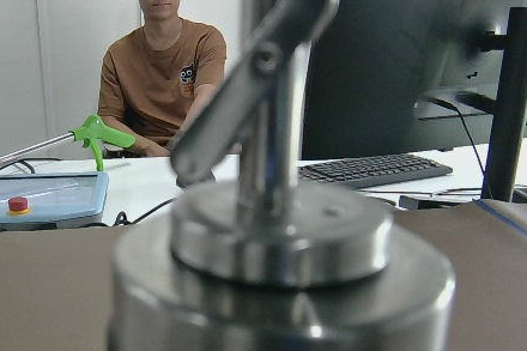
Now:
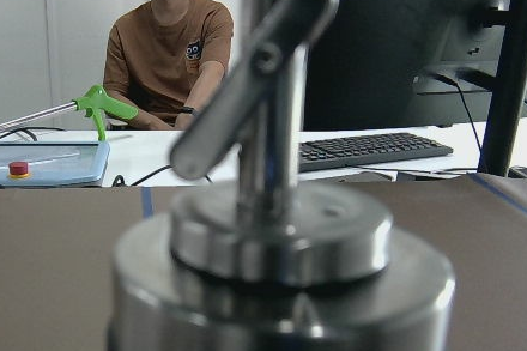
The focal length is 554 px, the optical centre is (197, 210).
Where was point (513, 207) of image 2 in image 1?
[522, 235]
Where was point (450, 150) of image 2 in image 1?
[450, 169]
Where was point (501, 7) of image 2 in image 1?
[498, 32]
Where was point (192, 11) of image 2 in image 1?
[185, 35]
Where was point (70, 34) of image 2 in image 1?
[63, 60]
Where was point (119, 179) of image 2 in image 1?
[121, 215]
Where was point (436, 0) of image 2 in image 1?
[434, 26]
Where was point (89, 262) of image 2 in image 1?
[96, 311]
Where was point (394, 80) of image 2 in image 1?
[394, 107]
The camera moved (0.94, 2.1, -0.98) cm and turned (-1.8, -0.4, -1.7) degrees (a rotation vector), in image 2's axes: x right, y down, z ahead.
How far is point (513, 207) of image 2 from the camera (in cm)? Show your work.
Match in image 1: (522, 235)
Lens distortion: small
Without the rotation = (522, 235) rotated by (1.8, 0.4, 1.7) degrees = (526, 227)
Disparity in y = 227 - 207 = 20 px
Pixels from centre = 227 - 210 = 17 px
Depth = (focal length * move down - pixels from centre * move ahead) / disparity = (554 * 2.1 - 17 * (-0.98)) / 20 = (1163.4 - (-16.66)) / 20 = 1180.06 / 20 = 59.0 cm
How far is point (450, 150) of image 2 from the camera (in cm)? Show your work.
Match in image 1: (450, 169)
Lens distortion: small
Without the rotation = (450, 169) rotated by (1.8, 0.4, 1.7) degrees = (457, 159)
Disparity in y = 159 - 150 = 9 px, too small to triangulate
Depth ~ 117.1 cm
